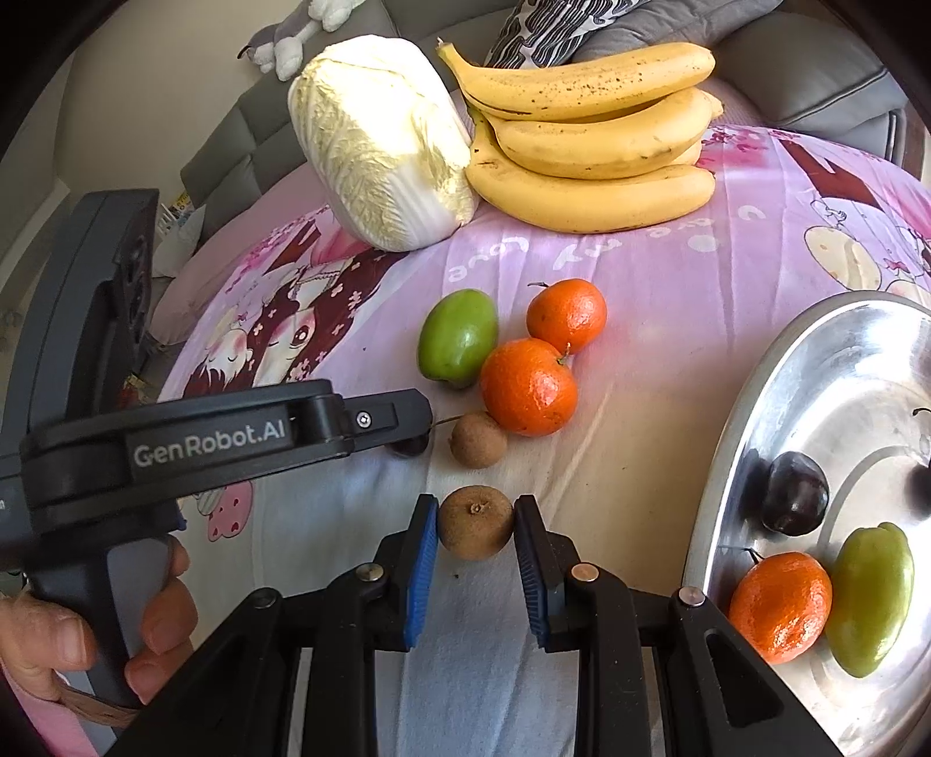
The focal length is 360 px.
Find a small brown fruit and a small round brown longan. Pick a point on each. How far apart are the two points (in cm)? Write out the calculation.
Small brown fruit: at (476, 440), depth ≈ 14.1 cm
Small round brown longan: at (476, 516), depth ≈ 10.9 cm
Offset in the image plane ≈ 2.1 cm
Depth offset = 14.1 - 10.9 = 3.2 cm
Straight-line distance = sqrt(offset in the image plane^2 + depth offset^2) = sqrt(2.1^2 + 3.2^2) = 3.8 cm
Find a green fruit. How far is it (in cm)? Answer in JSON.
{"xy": [460, 326], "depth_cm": 15.9}
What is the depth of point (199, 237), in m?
1.240
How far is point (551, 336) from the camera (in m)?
0.144
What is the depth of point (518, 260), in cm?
20.1
